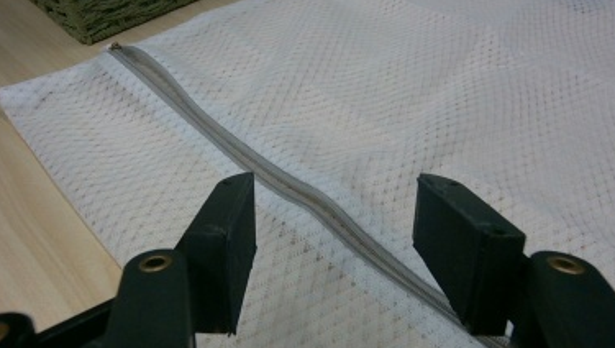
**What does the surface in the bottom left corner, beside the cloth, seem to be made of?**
Light wood or a wood-effect material

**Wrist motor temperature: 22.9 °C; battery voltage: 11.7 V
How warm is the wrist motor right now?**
22.9 °C

**the depth at the zip seen at (286, 181)? (Unit: cm)**
19.3

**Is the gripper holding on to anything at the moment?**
No, its jaws are open and don't appear to be holding anything.

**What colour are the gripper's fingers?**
Black

